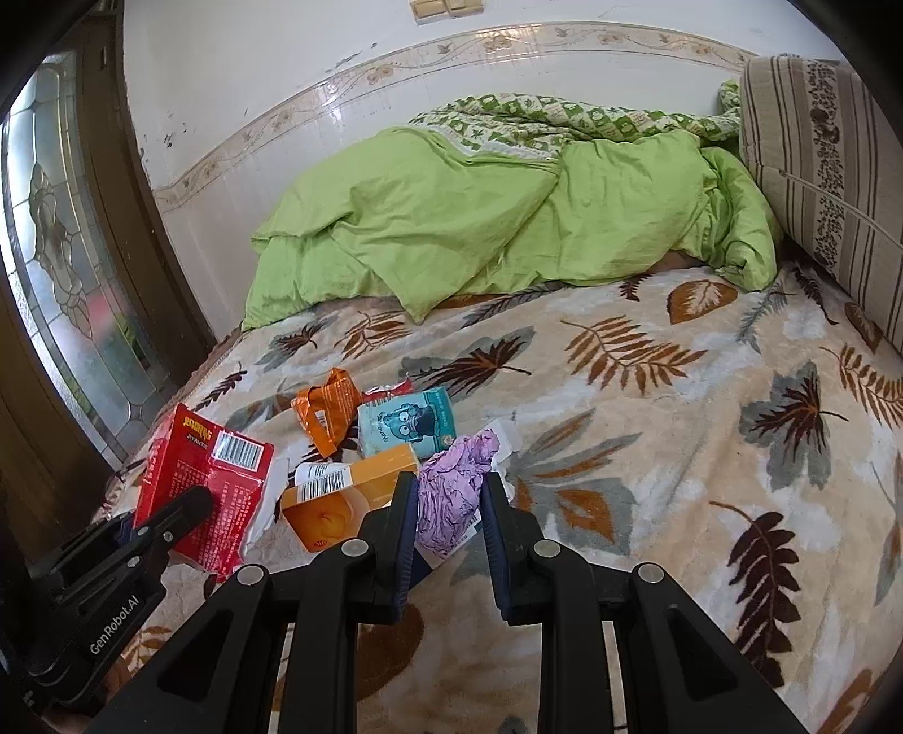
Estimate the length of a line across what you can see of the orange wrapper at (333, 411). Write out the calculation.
Real size ≈ 6.4 cm
Edges: (304, 431), (361, 393)
Apparent size = √((361 - 304)² + (431 - 393)²) = 69 px
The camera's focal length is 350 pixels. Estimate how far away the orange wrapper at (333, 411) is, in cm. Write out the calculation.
Distance = focal length · real size / apparent size = 350 · 6.4 / 69 = 32.5 cm
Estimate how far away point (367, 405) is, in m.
0.276
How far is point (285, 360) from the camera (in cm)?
52.3
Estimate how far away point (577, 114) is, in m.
0.493
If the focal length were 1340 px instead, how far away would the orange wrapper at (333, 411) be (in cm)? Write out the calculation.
Distance = focal length · real size / apparent size = 1340 · 6.4 / 69 = 124.3 cm
